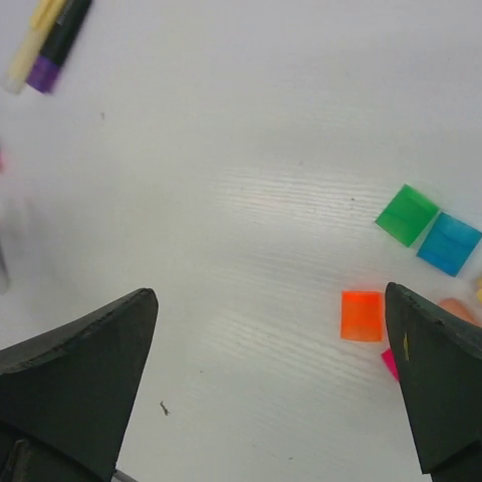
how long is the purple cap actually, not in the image about 3.0 cm
